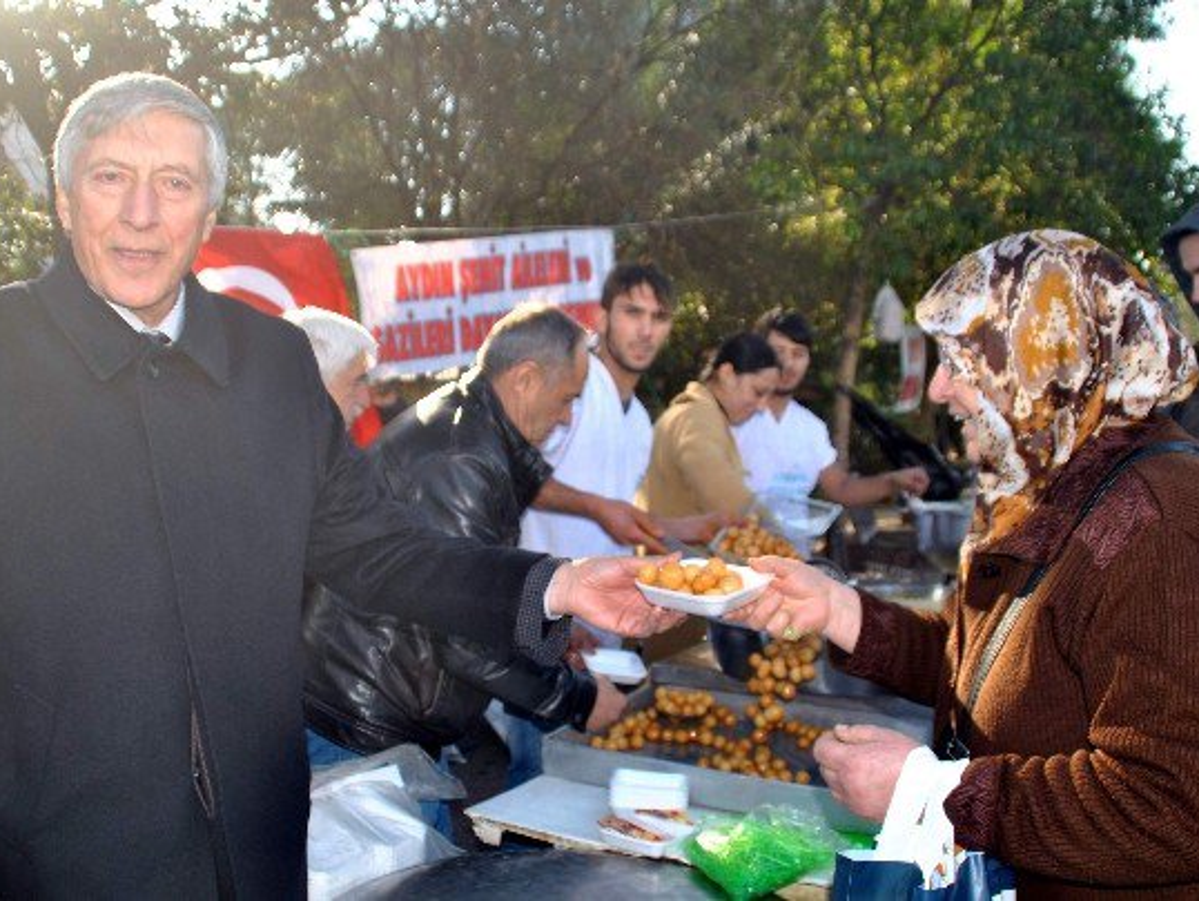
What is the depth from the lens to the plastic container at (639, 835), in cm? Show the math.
Opposite edges: (598, 823), (667, 854)
Physical size across the view ≈ 15.0 cm
Size in pixels = √((667 − 598)² + (854 − 823)²) = 76 px
Focal length ≈ 1220 px
Distance from the camera = focal length × physical size / size in pixels = 1220 × 15.0 / 76 = 240.8 cm
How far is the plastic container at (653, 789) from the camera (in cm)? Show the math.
Opposite edges: (609, 788), (688, 793)
Physical size across the view ≈ 16.7 cm
Size in pixels = √((688 − 609)² + (793 − 788)²) = 79 px
Distance from the camera = focal length × physical size / size in pixels = 1220 × 16.7 / 79 = 257.9 cm
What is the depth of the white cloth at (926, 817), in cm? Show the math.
Opposite edges: (966, 759), (923, 885)
Physical size across the view ≈ 18.7 cm
Size in pixels = √((966 − 923)² + (885 − 759)²) = 133 px
Distance from the camera = focal length × physical size / size in pixels = 1220 × 18.7 / 133 = 171.5 cm
